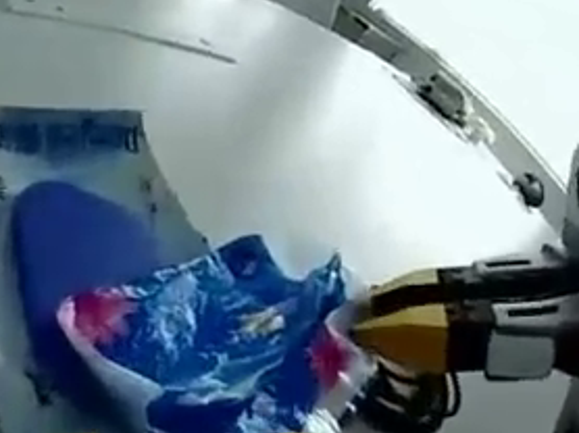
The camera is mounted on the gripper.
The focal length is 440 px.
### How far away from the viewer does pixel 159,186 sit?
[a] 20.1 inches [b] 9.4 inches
b

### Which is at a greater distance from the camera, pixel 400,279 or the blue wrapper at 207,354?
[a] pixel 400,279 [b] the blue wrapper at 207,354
a

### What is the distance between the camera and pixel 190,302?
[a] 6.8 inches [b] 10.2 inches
a

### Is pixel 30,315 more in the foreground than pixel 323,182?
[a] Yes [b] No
a

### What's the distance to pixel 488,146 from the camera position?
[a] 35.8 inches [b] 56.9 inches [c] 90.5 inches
c

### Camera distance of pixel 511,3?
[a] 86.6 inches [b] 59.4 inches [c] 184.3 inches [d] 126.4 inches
a

